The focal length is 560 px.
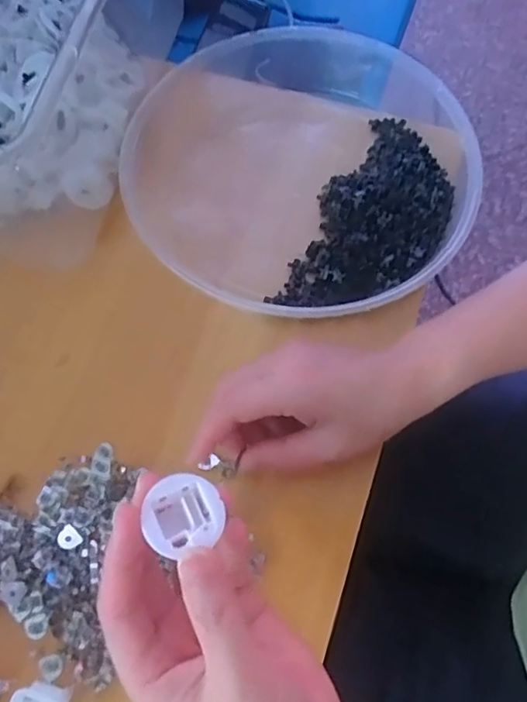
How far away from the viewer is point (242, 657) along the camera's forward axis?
21.4cm

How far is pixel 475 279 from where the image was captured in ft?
3.256

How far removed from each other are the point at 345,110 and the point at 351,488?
29.9 centimetres

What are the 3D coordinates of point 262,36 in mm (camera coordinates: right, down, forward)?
(-1, -241, 431)

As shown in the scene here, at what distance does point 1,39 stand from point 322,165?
0.294m

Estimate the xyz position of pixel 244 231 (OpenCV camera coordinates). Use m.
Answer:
(-0.014, -0.085, 0.402)

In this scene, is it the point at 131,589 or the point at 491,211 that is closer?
the point at 131,589

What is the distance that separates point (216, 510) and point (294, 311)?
5.36 inches

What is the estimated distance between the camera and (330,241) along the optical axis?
0.386 meters

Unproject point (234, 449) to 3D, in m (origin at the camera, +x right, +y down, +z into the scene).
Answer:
(-0.016, 0.055, 0.317)

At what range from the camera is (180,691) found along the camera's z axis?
0.219 m

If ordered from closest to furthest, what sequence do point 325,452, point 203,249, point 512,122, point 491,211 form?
1. point 325,452
2. point 203,249
3. point 491,211
4. point 512,122

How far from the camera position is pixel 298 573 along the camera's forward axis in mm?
322

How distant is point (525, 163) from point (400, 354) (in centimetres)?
101.6

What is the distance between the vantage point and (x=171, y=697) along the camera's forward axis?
0.219 m

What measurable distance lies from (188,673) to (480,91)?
1.358 m

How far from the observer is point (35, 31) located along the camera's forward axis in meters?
0.468

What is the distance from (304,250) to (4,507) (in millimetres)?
251

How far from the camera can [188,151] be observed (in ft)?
1.356

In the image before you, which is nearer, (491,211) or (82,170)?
(82,170)

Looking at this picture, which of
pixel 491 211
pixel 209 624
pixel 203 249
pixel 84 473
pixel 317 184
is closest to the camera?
pixel 209 624

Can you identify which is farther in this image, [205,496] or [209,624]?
[205,496]

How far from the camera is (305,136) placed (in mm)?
452
